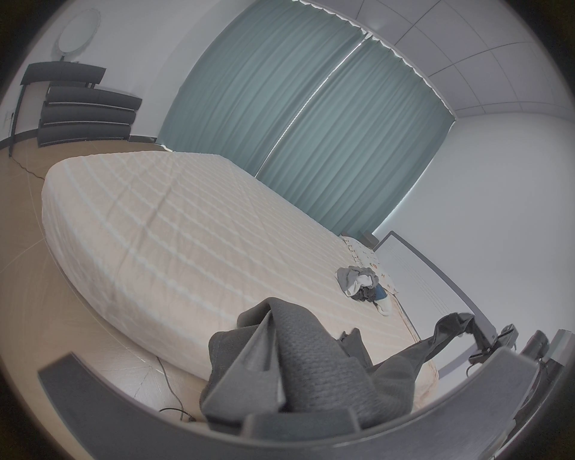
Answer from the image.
1. Which of these two is further from the camera: the surface at [424, 164], the surface at [282, 212]? Tell me briefly.
Probably the surface at [424, 164].
2. Guess how far the surface at [337, 240] is from the lens. Answer in a sentence.
The surface at [337, 240] sits about 1.54 m away.
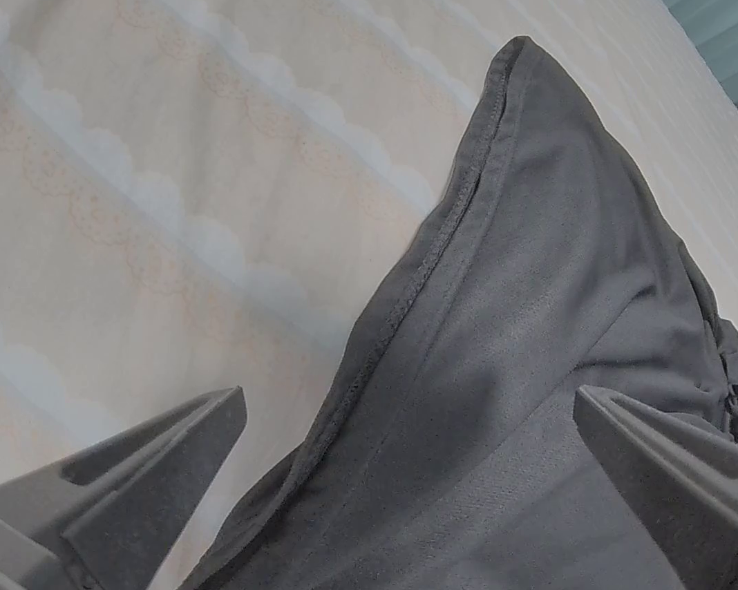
3. Which of these two is further from the camera: the surface at [643, 206], the surface at [542, 519]? Tell me briefly.
Probably the surface at [643, 206].
4. Guess how far the surface at [383, 333] is from the lens. Answer in a sentence.
The surface at [383, 333] sits about 0.14 m away.
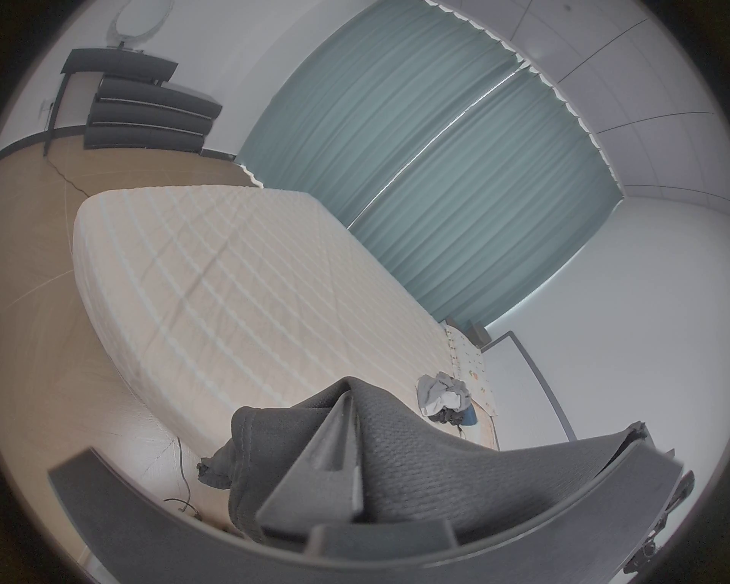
5. Which of these two is further from the camera: the surface at [235, 156], the surface at [436, 181]? Tell me briefly.
Probably the surface at [235, 156].
6. Guess how far the surface at [357, 322] is from the lens. Answer in a sentence.
The surface at [357, 322] sits about 0.77 m away.
